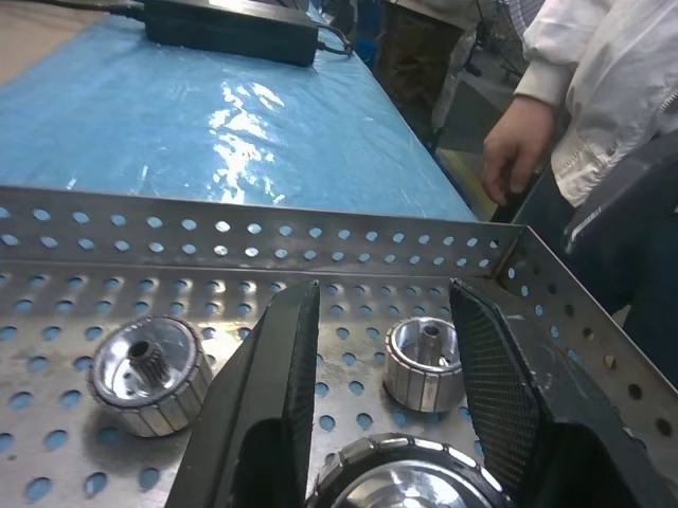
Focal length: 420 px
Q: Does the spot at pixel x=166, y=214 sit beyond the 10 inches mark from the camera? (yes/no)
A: no
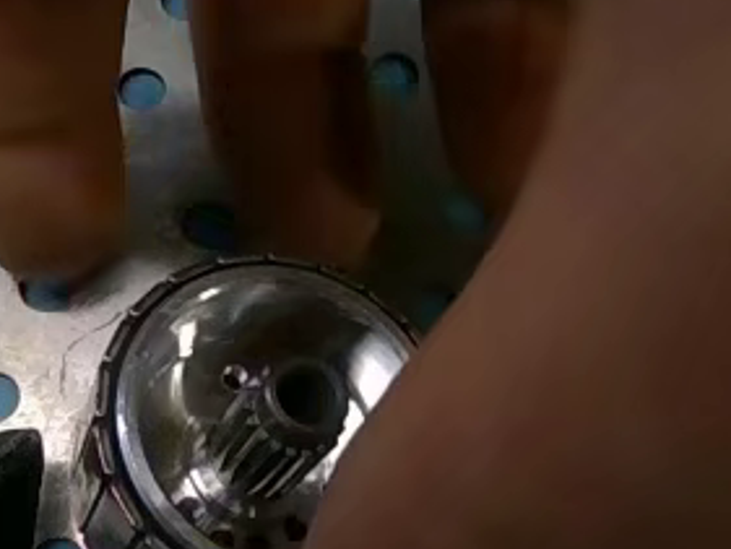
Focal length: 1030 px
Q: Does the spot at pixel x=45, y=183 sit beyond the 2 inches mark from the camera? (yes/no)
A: yes
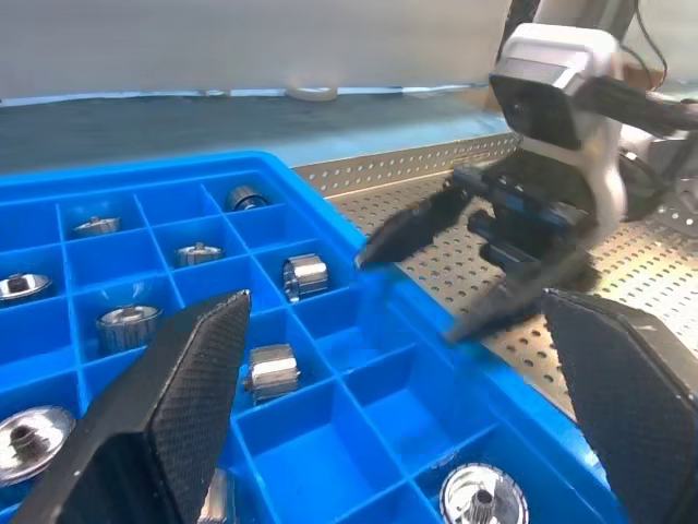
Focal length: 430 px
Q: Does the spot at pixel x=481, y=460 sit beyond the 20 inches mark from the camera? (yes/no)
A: no
